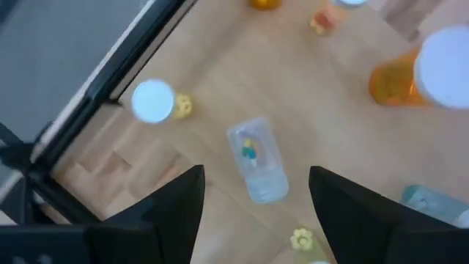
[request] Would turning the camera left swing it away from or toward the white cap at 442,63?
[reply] away from
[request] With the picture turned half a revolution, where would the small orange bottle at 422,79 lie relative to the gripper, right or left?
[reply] left
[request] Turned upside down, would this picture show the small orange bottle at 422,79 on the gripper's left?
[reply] yes
